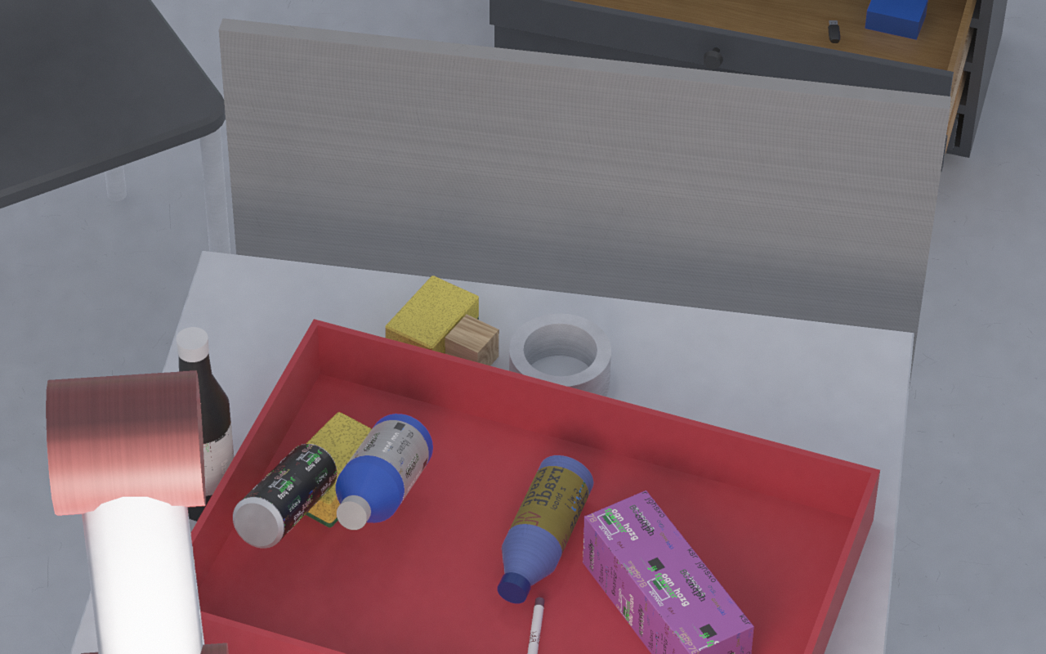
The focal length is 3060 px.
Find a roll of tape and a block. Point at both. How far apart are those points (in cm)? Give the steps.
Roll of tape: at (565, 342), depth ≈ 319.5 cm
Block: at (473, 341), depth ≈ 316.6 cm
Gap in the image plane ≈ 9.6 cm
Depth gap = 319.5 - 316.6 = 2.9 cm
Total distance = sqrt(gap in the image plane^2 + depth gap^2) = sqrt(9.6^2 + 2.9^2) = 10.0 cm
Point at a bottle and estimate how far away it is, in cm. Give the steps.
Position in the image: (382, 471)
Opposite edges: (354, 454), (408, 492)
Apparent span = sqrt((408 - 354)^2 + (492 - 454)^2) = 66 px
Real span ≈ 6.4 cm
Distance = focal length * real span / apparent span = 3060 * 6.4 / 66 = 296.7 cm
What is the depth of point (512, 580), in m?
2.93
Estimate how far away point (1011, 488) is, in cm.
410.4
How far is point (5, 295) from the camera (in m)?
4.34
